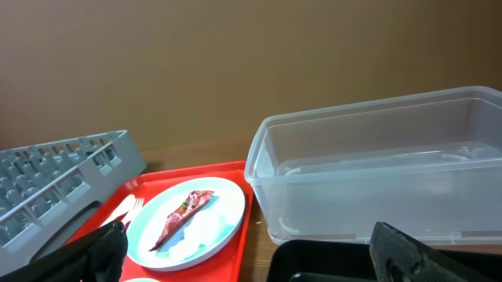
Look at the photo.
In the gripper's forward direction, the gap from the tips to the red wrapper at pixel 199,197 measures 28 centimetres.
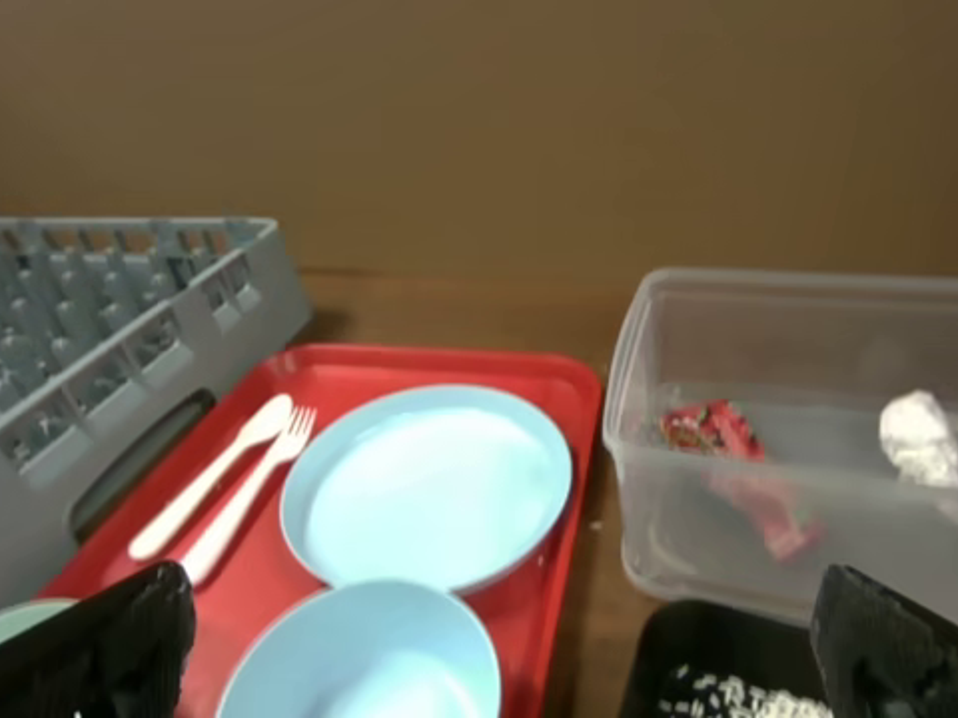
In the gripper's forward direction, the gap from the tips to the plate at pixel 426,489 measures 28 centimetres.
